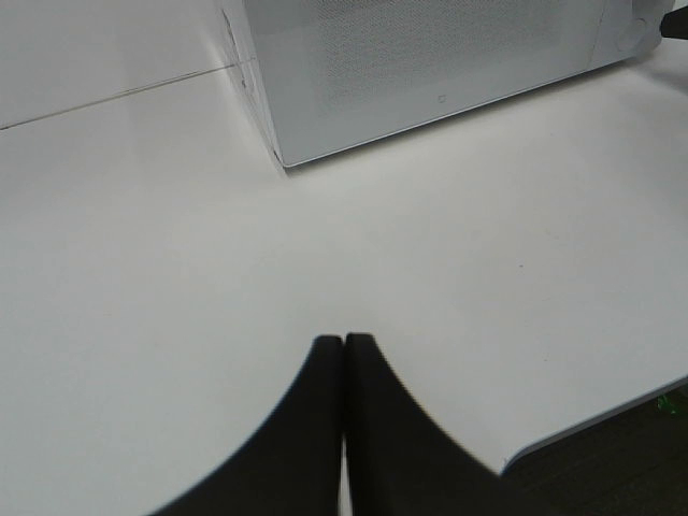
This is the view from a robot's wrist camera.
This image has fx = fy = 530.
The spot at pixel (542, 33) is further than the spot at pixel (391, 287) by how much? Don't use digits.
eight centimetres
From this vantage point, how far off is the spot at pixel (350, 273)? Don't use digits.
forty-six centimetres
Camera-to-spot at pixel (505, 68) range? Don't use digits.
fifty-four centimetres
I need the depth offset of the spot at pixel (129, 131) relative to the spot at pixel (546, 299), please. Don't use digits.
twenty-two centimetres
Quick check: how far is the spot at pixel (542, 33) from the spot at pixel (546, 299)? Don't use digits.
twenty-seven centimetres
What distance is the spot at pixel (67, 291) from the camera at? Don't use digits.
forty-eight centimetres
